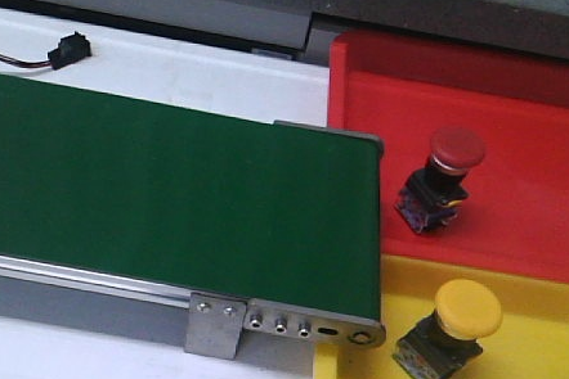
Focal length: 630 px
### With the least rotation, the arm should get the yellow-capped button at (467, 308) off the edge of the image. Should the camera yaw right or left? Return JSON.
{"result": "left"}

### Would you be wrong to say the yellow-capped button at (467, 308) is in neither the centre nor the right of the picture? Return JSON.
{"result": "yes"}

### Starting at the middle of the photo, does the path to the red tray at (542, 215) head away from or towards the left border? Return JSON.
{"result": "away from"}

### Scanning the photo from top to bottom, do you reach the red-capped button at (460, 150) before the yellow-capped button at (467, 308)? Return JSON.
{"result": "yes"}

